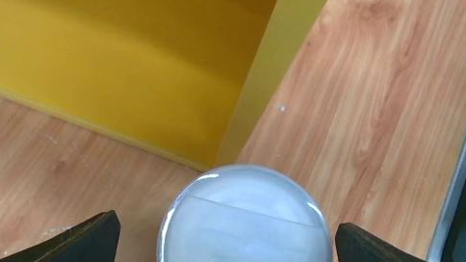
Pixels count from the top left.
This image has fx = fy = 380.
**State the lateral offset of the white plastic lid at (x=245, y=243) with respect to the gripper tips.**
0.7 centimeters right, roughly.

